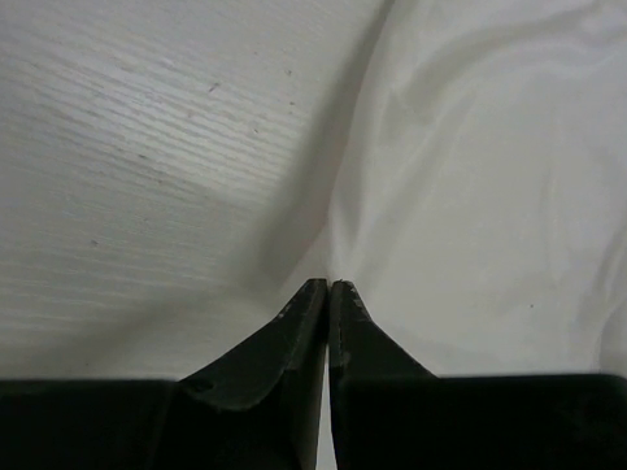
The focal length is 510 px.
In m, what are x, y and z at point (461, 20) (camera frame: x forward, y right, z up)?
(0.232, 0.069, 0.101)

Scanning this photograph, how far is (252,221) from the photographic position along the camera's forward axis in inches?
6.70

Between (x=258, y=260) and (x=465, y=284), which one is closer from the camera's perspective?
(x=258, y=260)

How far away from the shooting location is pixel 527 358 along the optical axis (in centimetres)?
29.5

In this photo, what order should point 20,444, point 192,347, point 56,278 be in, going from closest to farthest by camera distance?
point 20,444
point 56,278
point 192,347

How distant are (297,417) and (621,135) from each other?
0.38m

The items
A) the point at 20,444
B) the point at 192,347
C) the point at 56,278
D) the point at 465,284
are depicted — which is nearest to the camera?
the point at 20,444

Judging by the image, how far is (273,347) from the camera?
0.308 feet

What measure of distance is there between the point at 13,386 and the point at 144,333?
12.0cm

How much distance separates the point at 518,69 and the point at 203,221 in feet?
0.65

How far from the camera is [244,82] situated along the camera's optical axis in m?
0.17

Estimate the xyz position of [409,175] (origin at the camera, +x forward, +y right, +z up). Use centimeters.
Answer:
(21.8, 4.2, 2.6)

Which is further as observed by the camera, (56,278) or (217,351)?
(217,351)

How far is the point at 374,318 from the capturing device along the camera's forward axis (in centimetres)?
21.0

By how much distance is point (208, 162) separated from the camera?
0.521 feet

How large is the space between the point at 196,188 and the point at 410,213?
0.10m

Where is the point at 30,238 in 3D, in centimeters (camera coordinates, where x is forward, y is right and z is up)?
(13.0, -7.1, -0.1)

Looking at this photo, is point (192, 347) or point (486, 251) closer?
point (192, 347)

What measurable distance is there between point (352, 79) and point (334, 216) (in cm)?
5.3

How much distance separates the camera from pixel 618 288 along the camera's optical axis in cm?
38.0

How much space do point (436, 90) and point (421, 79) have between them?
0.038ft

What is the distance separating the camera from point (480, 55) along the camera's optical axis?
0.24 m

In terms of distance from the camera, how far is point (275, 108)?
17.2 cm
